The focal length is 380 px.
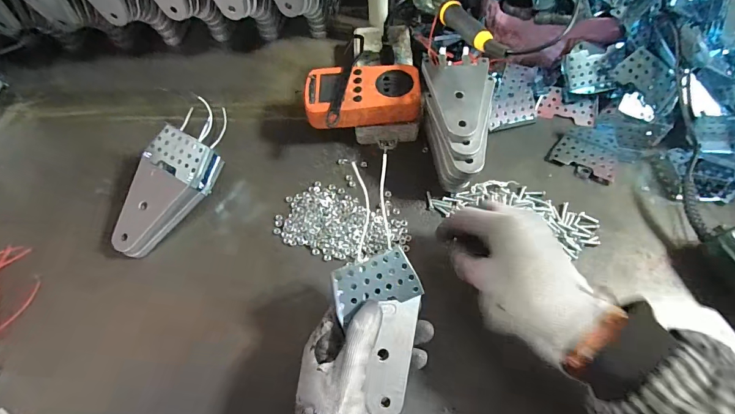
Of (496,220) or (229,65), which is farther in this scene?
(229,65)

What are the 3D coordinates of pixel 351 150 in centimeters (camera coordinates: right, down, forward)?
(-2.0, -7.0, 47.1)

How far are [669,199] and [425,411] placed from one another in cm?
35.8

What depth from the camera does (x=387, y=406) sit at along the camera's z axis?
30.1 centimetres

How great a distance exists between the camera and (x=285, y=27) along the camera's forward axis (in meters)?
0.57

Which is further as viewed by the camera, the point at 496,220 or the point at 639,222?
the point at 639,222

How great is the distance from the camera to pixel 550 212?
413mm

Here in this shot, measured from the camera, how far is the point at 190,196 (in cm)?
41.0

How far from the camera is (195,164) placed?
40.2 centimetres

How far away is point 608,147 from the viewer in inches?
17.67

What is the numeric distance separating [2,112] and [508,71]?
2.220 ft

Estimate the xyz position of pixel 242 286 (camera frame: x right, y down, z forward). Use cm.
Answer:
(-12.7, 8.1, 39.4)

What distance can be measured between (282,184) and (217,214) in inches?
3.09

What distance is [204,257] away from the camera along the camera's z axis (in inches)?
16.12

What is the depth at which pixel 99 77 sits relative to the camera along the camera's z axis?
1.636 ft

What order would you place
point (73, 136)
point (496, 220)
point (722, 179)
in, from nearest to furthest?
1. point (496, 220)
2. point (722, 179)
3. point (73, 136)

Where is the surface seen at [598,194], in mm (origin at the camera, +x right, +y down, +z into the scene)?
(261, -14, 428)

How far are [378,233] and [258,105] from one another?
0.25 m

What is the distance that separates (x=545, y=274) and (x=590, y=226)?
175 millimetres

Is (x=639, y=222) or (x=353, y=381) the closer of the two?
(x=353, y=381)

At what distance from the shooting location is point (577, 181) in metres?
0.43

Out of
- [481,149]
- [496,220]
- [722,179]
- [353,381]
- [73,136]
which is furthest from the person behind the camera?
[73,136]

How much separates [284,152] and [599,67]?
1.327 ft
